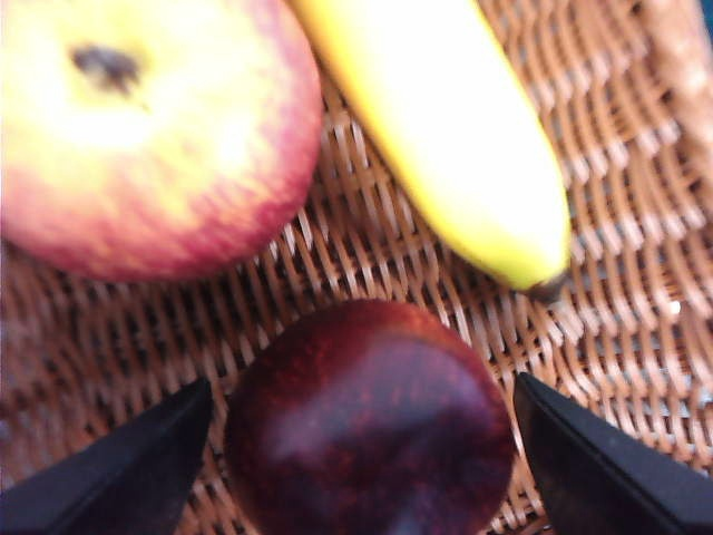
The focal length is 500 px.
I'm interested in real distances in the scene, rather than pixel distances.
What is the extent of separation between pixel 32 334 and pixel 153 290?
3.0 centimetres

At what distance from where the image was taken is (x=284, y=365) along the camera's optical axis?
0.099 m

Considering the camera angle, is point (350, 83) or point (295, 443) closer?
point (295, 443)

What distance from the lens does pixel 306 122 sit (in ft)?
0.324

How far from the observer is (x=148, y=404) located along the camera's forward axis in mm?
142

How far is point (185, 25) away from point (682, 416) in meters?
0.145

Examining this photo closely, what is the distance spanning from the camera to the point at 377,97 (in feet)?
0.386

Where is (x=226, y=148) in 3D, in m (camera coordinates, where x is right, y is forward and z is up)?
(-0.024, 0.087, 0.020)

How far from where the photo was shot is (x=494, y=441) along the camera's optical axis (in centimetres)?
9.8

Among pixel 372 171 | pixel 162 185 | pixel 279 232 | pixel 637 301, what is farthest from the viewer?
pixel 372 171

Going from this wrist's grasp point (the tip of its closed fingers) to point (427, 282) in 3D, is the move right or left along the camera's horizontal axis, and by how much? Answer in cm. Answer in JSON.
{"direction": "right", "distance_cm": 1.8}

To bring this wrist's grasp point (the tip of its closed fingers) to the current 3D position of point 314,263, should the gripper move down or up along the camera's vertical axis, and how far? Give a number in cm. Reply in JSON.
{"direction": "up", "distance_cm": 3.1}

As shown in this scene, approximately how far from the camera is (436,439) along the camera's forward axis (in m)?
0.093

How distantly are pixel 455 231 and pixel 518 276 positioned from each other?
2.0 cm

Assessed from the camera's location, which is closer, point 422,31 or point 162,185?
point 162,185

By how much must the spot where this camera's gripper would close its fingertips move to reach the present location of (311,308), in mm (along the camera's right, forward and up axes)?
(-17, 28, 18)

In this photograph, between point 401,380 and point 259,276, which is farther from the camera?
point 259,276

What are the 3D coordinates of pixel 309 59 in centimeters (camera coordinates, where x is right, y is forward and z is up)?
(-1.1, 10.2, 4.2)

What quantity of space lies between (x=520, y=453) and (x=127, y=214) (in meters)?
0.135

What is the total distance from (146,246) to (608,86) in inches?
4.34

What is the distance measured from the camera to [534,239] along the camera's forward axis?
0.394ft

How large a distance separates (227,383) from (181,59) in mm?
92

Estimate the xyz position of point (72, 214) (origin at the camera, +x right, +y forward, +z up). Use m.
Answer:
(-0.048, 0.084, 0.009)

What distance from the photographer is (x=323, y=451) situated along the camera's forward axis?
9.0cm

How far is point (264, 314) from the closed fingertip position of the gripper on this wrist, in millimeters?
42

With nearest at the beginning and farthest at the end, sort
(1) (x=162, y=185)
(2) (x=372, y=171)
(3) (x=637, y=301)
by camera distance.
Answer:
(1) (x=162, y=185), (3) (x=637, y=301), (2) (x=372, y=171)

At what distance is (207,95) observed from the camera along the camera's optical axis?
84mm
